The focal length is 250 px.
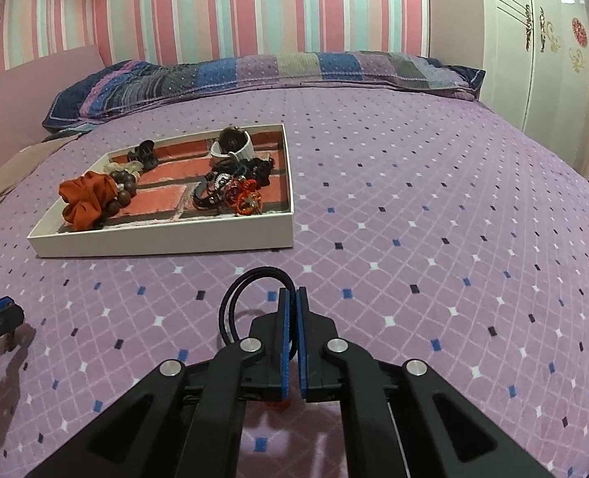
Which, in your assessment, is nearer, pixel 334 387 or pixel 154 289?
pixel 334 387

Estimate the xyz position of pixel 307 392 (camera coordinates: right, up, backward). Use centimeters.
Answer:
(0.4, -4.4, -6.4)

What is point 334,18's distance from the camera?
109.9 cm

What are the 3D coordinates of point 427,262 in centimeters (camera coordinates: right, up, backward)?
(11.1, -2.0, -19.3)

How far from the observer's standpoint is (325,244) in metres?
0.22

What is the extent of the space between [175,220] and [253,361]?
0.702 feet

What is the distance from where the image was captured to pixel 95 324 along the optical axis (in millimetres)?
147

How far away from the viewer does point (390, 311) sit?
0.528ft

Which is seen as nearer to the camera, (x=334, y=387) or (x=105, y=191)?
(x=334, y=387)

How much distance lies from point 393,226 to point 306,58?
92.4cm

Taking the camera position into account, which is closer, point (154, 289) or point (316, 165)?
point (154, 289)

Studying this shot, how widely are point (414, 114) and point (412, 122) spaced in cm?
10.6

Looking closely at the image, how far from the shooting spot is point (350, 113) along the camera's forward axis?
52.0 cm

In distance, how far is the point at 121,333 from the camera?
14.5 cm

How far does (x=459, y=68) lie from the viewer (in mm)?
892

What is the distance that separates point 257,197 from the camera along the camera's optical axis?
26.1 centimetres

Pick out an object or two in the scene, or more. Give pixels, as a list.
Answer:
- black hair tie (244,296)

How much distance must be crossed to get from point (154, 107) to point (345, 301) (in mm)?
1069
